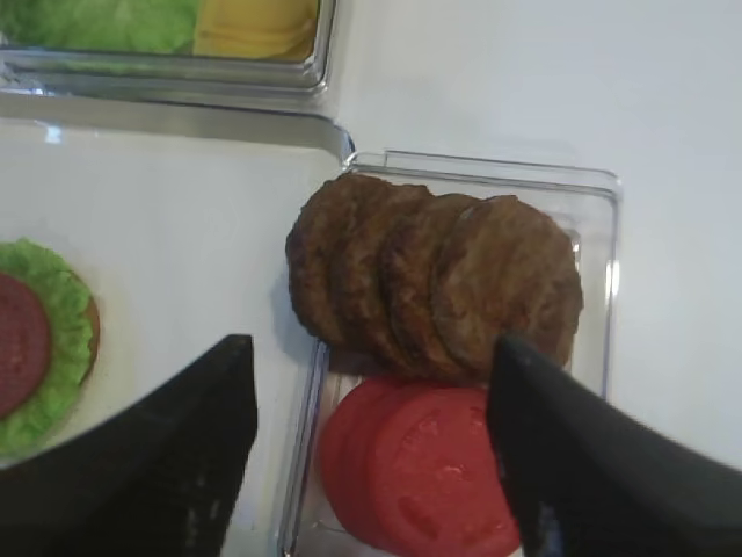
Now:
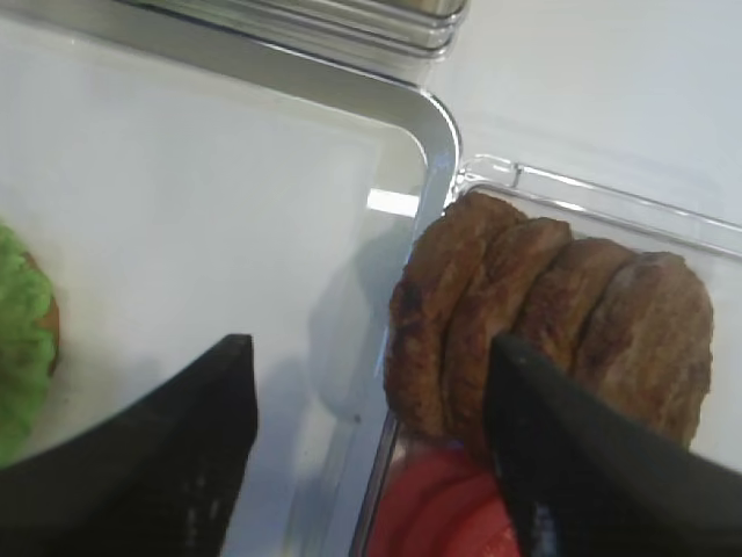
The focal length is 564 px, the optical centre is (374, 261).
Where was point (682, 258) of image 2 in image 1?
[515, 196]
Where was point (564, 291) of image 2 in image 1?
[412, 226]
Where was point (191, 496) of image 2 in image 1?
on the gripper
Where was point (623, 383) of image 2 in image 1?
[462, 284]
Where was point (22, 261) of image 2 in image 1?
[69, 276]
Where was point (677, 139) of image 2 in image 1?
[539, 120]
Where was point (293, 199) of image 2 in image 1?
[253, 211]
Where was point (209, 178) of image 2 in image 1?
[193, 206]
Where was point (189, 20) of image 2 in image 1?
[165, 100]
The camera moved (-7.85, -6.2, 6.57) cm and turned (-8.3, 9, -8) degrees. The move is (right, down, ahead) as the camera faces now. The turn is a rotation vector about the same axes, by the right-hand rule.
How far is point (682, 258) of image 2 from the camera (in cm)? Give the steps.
In image 1: (515, 196)
Lens distortion: small
Corrected for the turn = (515, 196) rotated by (8.3, -9, 8) degrees = (439, 129)
Parallax in x = 439 - 682 = -243 px
Pixels from centre = 439 - 374 = 65 px
Depth = (focal length * move right - pixels from centre * move ahead) / parallax = (564 * (-7.85) - 65 * 6.57) / (-243) = (-4427.4 - 427.05) / (-243) = -4854.45 / (-243) = 20.0 cm
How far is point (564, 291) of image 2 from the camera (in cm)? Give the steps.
In image 1: (412, 226)
Lens distortion: small
Corrected for the turn = (412, 226) rotated by (8.3, -9, 8) degrees = (334, 142)
Parallax in x = 334 - 564 = -230 px
Pixels from centre = 334 - 374 = -40 px
Depth = (focal length * move right - pixels from centre * move ahead) / parallax = (564 * (-7.85) - (-40) * 6.57) / (-230) = (-4427.4 - (-262.8)) / (-230) = -4164.6 / (-230) = 18.1 cm
